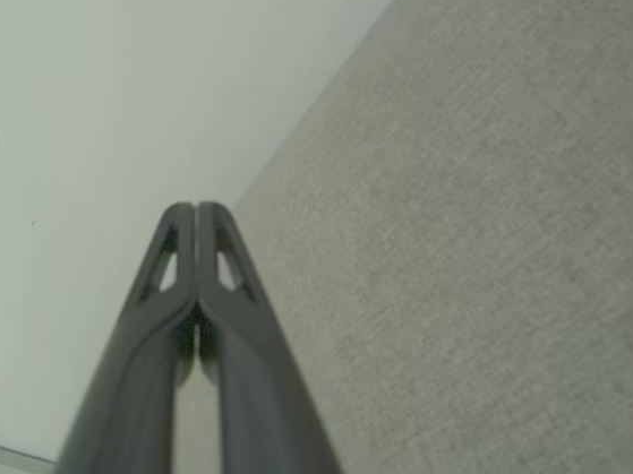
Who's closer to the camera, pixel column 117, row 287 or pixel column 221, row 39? pixel column 221, row 39
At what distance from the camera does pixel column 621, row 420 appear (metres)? approximately 0.178 meters
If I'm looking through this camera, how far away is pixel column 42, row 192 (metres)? approximately 0.673 meters
